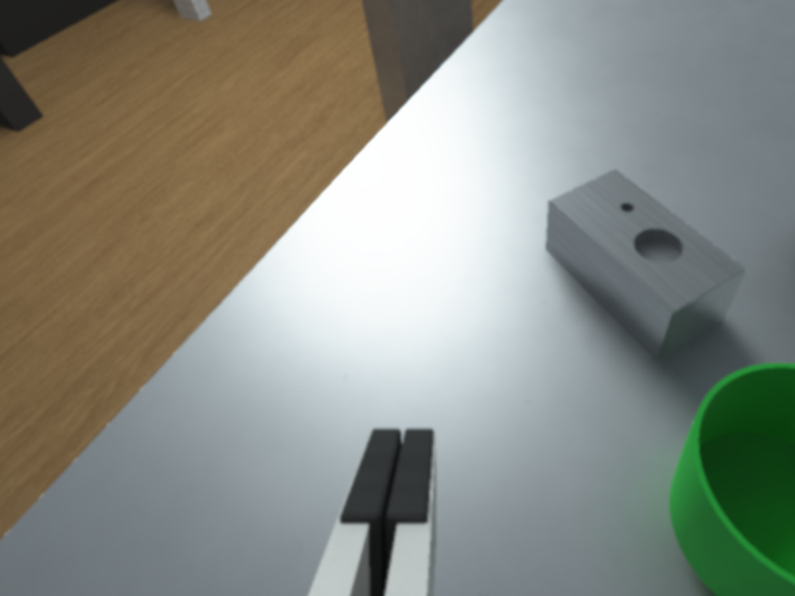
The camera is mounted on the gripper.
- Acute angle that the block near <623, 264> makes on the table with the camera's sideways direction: 64 deg
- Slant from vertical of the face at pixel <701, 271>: 90 deg
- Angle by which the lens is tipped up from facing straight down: 39 deg
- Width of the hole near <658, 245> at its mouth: 2 cm
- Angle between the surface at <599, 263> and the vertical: 0 deg
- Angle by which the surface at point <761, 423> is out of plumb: 4 deg
